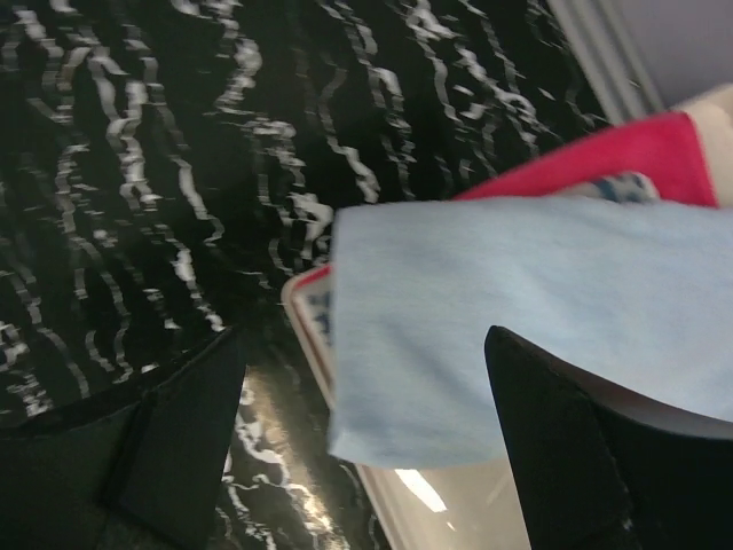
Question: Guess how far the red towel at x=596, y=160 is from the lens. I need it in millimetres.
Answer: 310

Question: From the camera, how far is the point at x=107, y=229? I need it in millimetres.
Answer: 403

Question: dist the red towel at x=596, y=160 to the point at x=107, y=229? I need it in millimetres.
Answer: 408

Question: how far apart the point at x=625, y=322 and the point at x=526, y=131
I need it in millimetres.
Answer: 178

